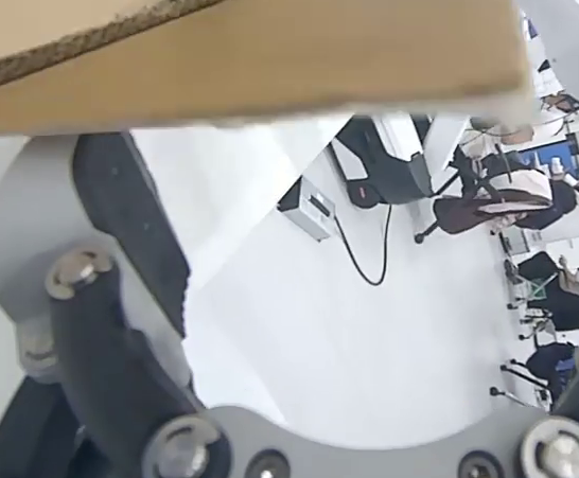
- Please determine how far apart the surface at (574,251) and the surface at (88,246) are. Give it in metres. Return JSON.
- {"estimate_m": 5.201}
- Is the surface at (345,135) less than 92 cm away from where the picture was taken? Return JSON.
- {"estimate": false}
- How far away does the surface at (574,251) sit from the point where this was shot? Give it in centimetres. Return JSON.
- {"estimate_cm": 454.4}
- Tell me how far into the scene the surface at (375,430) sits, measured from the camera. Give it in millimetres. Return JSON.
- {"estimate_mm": 2311}
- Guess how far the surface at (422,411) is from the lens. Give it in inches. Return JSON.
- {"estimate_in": 108.5}
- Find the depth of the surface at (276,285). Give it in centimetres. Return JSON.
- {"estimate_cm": 176.5}
